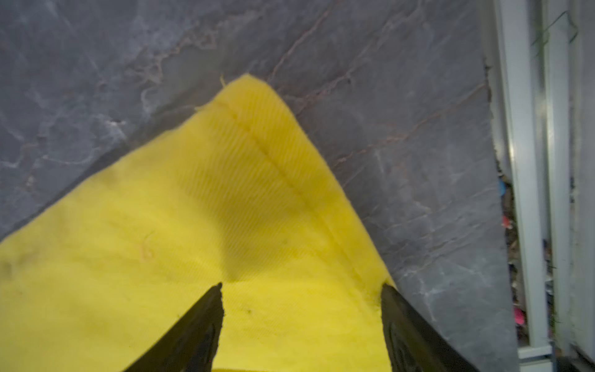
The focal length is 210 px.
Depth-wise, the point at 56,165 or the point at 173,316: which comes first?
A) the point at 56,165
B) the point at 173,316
A
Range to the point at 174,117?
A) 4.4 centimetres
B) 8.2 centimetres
B
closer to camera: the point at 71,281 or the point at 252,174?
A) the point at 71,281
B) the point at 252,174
B
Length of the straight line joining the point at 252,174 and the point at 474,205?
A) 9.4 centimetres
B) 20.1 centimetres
A
